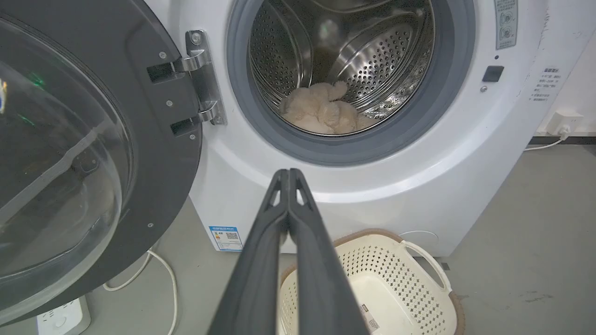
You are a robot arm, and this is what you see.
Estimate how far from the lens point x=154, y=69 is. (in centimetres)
About 27.1 cm

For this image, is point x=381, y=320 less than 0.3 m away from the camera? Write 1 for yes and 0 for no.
0

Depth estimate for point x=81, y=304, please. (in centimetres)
About 52.7 cm

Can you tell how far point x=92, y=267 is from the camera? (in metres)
About 0.315 m

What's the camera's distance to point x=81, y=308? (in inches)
About 20.3 in

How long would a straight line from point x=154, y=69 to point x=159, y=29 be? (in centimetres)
About 4.6 cm

